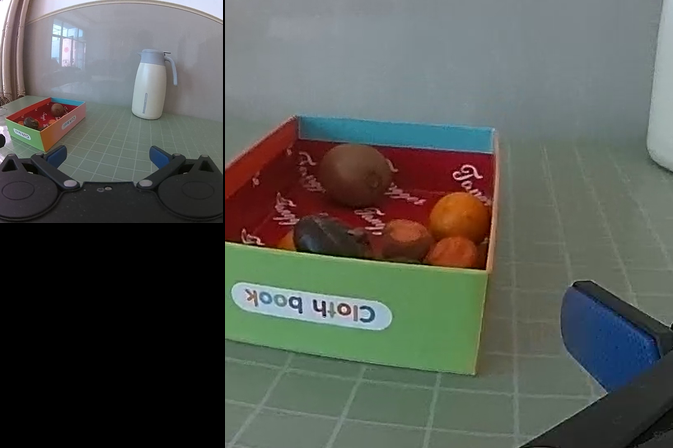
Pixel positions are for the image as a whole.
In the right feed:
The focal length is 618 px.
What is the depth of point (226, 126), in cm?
67.4
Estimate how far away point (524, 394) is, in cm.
25.7
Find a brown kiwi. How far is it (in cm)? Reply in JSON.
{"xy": [357, 173], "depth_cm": 44.6}
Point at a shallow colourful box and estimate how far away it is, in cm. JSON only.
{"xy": [330, 311], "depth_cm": 27.5}
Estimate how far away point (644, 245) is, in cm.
39.6
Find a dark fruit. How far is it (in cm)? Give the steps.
Pixel: (330, 236)
Edge pixels: (292, 231), (366, 240)
Size in the image = √((366 − 292)² + (240 − 231)²) = 75 px
Actual size ≈ 3.7 cm
Distance = focal length × actual size ÷ size in the image = 618 × 3.7 ÷ 75 = 30.5 cm
